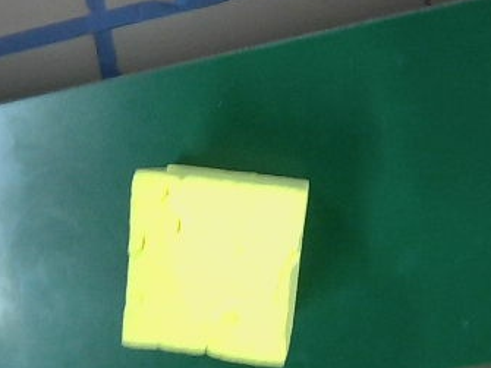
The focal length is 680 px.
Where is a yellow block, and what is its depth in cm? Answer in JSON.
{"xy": [214, 264], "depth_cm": 25.6}
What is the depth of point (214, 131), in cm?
28.7
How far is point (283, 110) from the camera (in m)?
0.285
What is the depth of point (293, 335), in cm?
29.2
